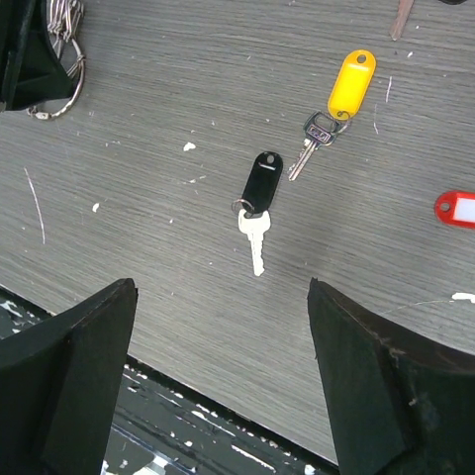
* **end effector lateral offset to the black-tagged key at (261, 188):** 3 centimeters right
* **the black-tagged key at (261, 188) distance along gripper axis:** 14 centimeters
